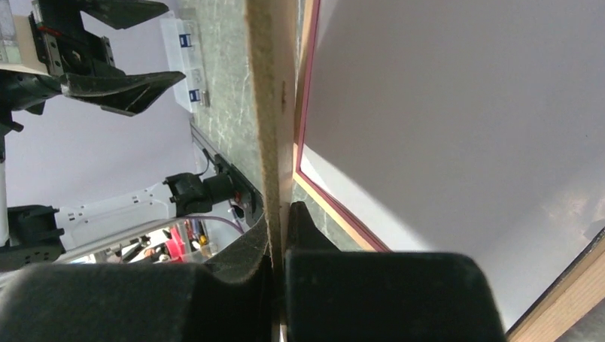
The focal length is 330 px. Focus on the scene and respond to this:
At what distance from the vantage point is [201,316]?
36mm

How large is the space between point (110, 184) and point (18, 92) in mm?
580

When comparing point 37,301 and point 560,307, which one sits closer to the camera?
point 37,301

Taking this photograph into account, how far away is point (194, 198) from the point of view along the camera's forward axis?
67.6 cm

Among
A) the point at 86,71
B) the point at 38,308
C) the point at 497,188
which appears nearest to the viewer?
the point at 38,308

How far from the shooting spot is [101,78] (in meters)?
0.331

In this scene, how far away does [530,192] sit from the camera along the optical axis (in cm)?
23.3

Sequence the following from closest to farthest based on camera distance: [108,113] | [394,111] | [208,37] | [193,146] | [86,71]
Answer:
[394,111] < [86,71] < [208,37] < [108,113] < [193,146]

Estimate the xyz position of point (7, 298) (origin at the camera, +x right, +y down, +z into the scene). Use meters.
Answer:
(-0.028, 0.012, 0.031)

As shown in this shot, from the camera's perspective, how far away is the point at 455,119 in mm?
265

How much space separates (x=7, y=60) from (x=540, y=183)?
0.443 m

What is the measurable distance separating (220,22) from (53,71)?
335 millimetres

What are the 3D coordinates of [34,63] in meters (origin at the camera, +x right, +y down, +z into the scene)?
(-0.255, -0.103, 0.306)

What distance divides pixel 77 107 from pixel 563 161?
2.956ft

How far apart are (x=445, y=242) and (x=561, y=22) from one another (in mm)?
195

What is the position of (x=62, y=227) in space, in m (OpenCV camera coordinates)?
(-0.407, 0.096, 0.549)

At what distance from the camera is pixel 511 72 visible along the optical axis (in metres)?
0.221

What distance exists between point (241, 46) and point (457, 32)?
1.279ft

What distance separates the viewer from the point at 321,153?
1.428 feet

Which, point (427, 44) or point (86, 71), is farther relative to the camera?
point (86, 71)

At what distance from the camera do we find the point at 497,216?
258mm

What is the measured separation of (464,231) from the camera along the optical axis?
287 millimetres

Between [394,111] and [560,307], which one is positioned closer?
[560,307]
